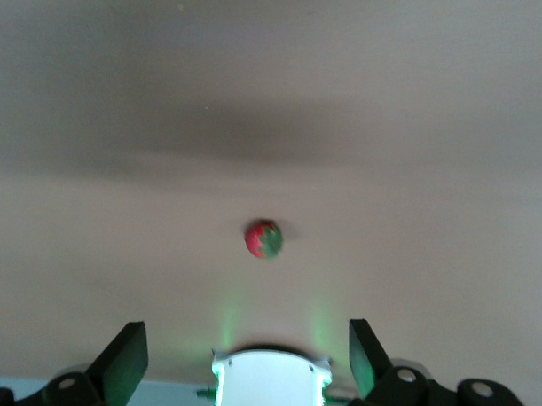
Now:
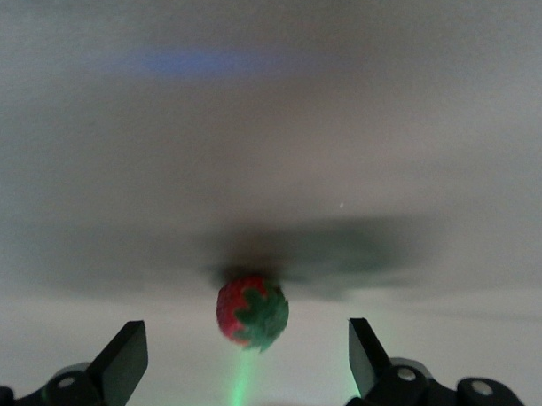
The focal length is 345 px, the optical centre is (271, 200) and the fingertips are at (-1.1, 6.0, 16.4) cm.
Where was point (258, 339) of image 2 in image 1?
[267, 252]
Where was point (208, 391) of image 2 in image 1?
[210, 319]
